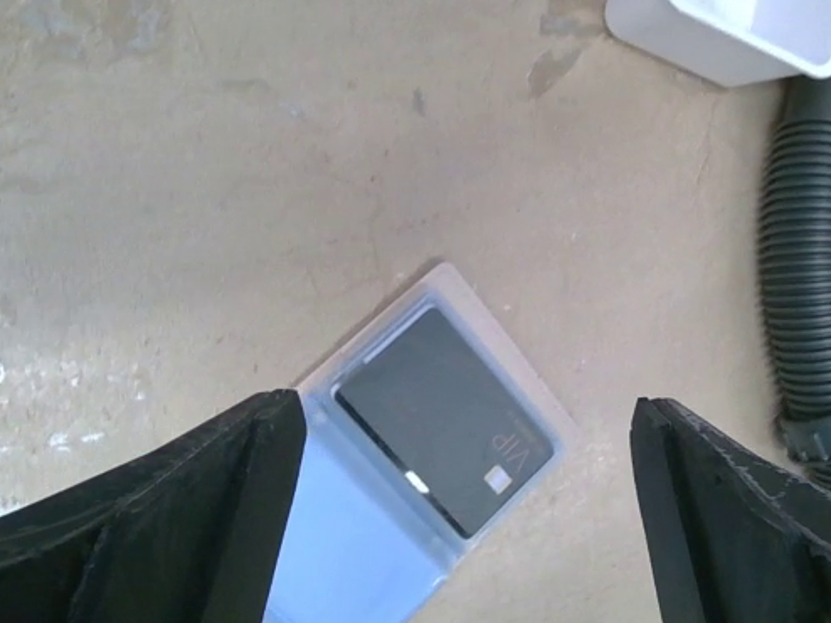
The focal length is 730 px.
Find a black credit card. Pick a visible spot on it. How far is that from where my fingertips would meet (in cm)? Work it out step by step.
Where the fingertips would meet: at (466, 409), depth ≈ 14.8 cm
Black credit card: at (426, 399), depth ≈ 30.8 cm
Forward = object depth − fingertip depth = 30.8 − 14.8 = 16.0 cm
Right of the fingertips ≈ -2.5 cm
Down from the fingertips ≈ 2.2 cm
Total distance = √(forward² + right² + down²) = √(16.0² + (-2.5)² + 2.2²) = 16.3 cm
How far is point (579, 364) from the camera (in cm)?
33.7
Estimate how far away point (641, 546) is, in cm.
35.0
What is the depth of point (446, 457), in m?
0.311
